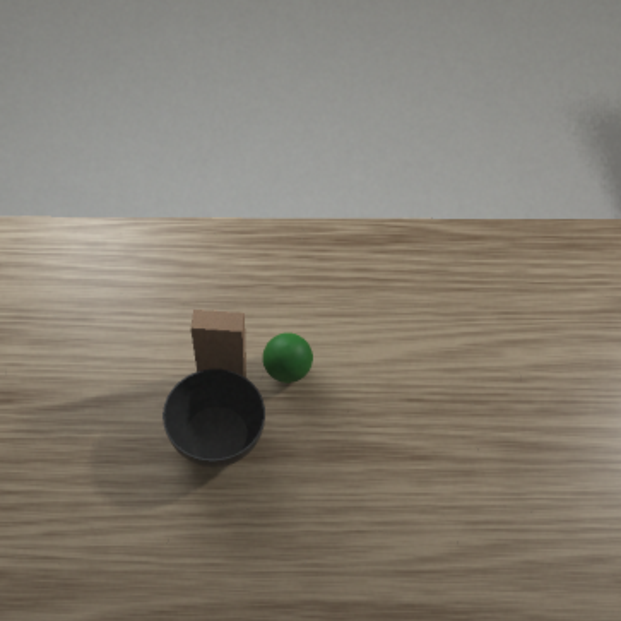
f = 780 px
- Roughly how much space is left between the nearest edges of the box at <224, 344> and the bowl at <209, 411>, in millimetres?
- Roughly 7 mm
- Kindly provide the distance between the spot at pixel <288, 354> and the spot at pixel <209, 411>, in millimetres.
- Roughly 129 mm
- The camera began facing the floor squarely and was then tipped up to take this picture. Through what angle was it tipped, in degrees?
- Roughly 34 deg
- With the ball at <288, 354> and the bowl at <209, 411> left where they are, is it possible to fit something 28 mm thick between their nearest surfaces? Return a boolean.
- True
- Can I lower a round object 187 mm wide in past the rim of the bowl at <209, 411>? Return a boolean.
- False
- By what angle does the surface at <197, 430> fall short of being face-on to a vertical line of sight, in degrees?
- Roughly 1 deg
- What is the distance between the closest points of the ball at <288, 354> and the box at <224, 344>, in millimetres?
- Roughly 22 mm
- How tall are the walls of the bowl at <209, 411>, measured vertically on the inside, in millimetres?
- Roughly 61 mm
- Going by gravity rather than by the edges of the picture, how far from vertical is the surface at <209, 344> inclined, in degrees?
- Roughly 0 deg
